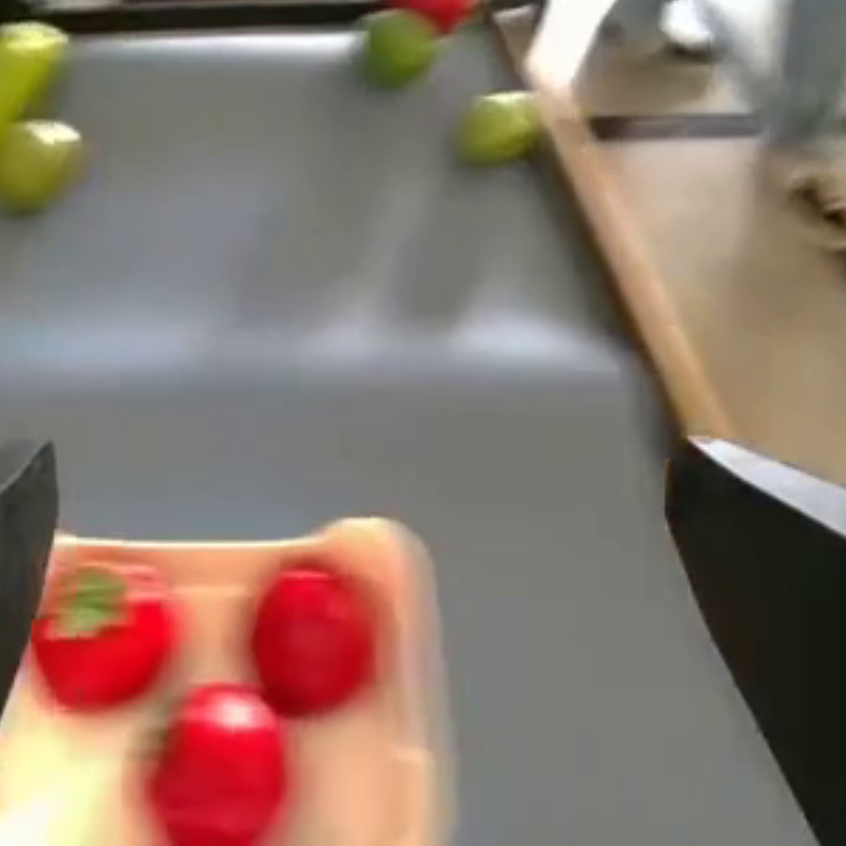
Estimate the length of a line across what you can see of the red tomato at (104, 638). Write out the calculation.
Real size: about 5.7 cm
Opposite edges: (104, 564), (104, 705)
Size in the image = 705 - 564 = 141 px
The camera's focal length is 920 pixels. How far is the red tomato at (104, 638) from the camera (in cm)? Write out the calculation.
Distance = focal length * real size / size in the image = 920 * 5.7 / 141 = 37.2 cm
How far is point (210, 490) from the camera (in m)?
0.496
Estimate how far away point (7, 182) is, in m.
0.546
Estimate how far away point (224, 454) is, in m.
0.509
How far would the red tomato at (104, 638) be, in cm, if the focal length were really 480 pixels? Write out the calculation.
Distance = focal length * real size / size in the image = 480 * 5.7 / 141 = 19.4 cm
